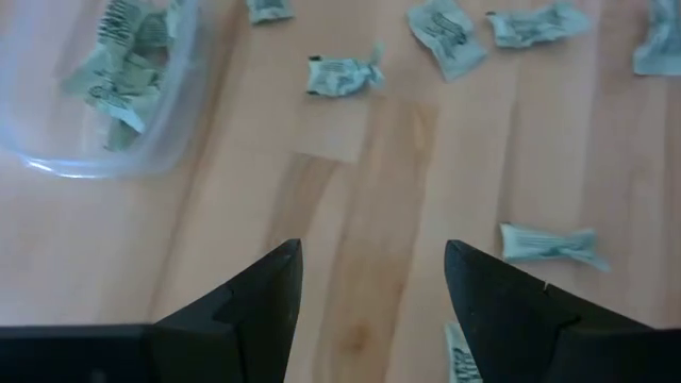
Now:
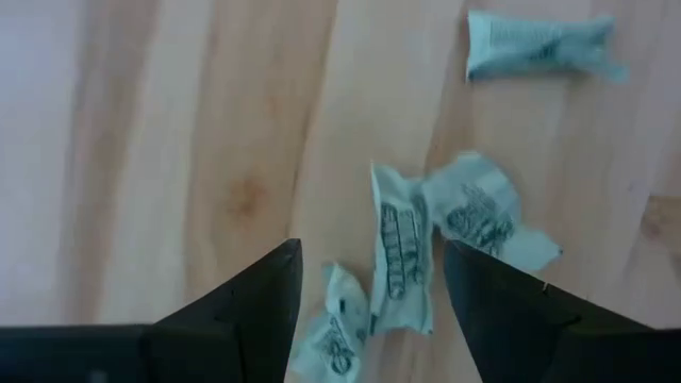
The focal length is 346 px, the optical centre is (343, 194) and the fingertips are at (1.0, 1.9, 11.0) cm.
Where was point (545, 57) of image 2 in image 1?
[554, 255]
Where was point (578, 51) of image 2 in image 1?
[575, 252]
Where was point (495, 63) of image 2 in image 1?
[521, 256]
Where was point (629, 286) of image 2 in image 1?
out of view
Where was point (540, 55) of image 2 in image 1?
[550, 254]
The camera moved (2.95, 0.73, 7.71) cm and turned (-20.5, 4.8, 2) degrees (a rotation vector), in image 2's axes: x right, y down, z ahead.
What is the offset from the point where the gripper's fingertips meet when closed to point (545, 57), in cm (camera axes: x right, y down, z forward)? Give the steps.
Match in image 1: (554, 255)
Lens distortion: small
Corrected for the turn = (554, 255) rotated by (20.5, -4.8, -2) degrees = (517, 123)
Shift in y = 123 − 57 = 66 px
Pixels from centre = 123 − 194 = -71 px
Depth = (focal length × move down − pixels from centre × move ahead) / shift = (346 × 0.73 − (-71) × 7.71) / 66 = (252.58 − (-547.41)) / 66 = 799.99 / 66 = 12.1 cm
Right of the camera = (x − centre x) × depth / focal length = (545 − 343) × 12.1 / 346 = 7.1 cm
Down from the camera = (y − centre y) × depth / focal length = (57 − 194) × 12.1 / 346 = -4.8 cm
From the fingertips = (right, down, depth) − fingertips = (7.1, -4.8, 12.1) − (1.0, 1.9, 11.0) = (6.1, -6.7, 1.1) cm
Between the fingers? no
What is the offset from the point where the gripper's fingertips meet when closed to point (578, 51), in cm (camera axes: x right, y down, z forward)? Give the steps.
Match in image 1: (575, 252)
Lens distortion: small
Corrected for the turn = (575, 252) rotated by (20.5, -4.8, -2) degrees = (536, 120)
Shift in y = 120 − 51 = 69 px
Pixels from centre = 120 − 194 = -74 px
Depth = (focal length × move down − pixels from centre × move ahead) / shift = (346 × 0.73 − (-74) × 7.71) / 69 = (252.58 − (-570.54)) / 69 = 823.12 / 69 = 11.9 cm
Right of the camera = (x − centre x) × depth / focal length = (578 − 343) × 11.9 / 346 = 8.1 cm
Down from the camera = (y − centre y) × depth / focal length = (51 − 194) × 11.9 / 346 = -4.9 cm
From the fingertips = (right, down, depth) − fingertips = (8.1, -4.9, 11.9) − (1.0, 1.9, 11.0) = (7.1, -6.8, 0.9) cm
Between the fingers? no
